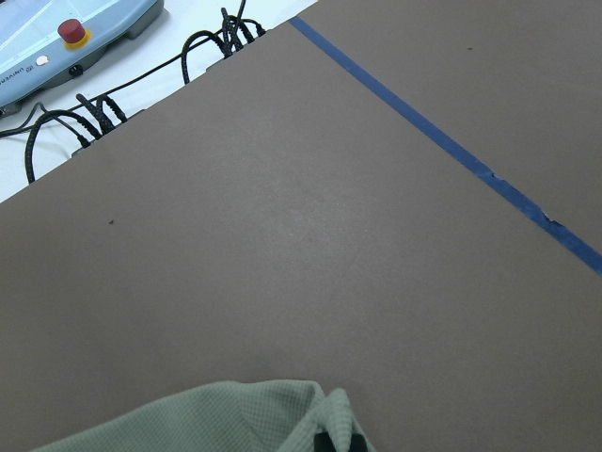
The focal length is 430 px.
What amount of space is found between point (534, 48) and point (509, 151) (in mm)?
99

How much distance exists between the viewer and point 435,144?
29.6 centimetres

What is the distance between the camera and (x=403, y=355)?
23.5 cm

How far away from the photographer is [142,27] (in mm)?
564

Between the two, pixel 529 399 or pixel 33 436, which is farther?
pixel 33 436

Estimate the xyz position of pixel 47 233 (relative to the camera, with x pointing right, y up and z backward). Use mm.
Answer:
(-184, -6, -313)

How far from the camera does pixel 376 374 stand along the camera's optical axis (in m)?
0.232

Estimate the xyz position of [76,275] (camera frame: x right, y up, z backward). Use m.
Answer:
(-0.151, -0.034, -0.292)

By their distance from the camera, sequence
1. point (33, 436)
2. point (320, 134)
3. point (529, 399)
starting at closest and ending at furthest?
point (529, 399), point (33, 436), point (320, 134)

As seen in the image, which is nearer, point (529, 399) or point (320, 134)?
point (529, 399)

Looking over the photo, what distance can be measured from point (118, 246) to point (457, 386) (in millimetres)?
229

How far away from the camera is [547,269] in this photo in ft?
0.799

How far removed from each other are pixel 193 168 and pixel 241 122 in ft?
0.168

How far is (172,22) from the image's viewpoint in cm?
57.0

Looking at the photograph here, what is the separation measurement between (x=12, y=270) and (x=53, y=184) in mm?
72

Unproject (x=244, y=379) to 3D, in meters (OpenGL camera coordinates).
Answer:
(-0.032, -0.086, -0.240)

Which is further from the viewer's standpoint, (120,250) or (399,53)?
(399,53)

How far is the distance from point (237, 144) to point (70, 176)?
133 mm

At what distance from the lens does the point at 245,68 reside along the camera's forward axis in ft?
1.187

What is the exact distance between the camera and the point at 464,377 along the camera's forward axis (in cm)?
22.5

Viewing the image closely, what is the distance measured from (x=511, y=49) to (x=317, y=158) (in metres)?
0.170

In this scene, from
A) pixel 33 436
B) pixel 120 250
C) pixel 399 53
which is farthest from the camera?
pixel 399 53

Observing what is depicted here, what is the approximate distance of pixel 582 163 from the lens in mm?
271
